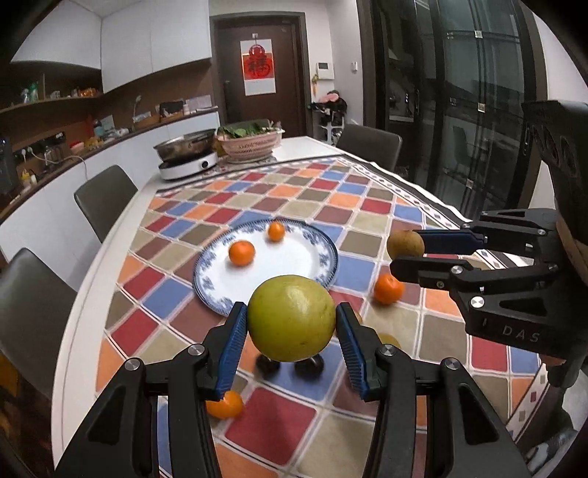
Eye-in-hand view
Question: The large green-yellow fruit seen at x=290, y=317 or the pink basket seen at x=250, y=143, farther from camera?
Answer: pink basket

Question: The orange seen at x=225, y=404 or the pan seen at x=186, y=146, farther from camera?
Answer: pan

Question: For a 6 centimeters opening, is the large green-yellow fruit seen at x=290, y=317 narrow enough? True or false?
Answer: True.

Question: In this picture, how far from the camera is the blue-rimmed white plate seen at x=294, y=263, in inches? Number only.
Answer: 13.3

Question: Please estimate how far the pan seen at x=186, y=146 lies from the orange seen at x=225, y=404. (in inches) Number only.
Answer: 31.0

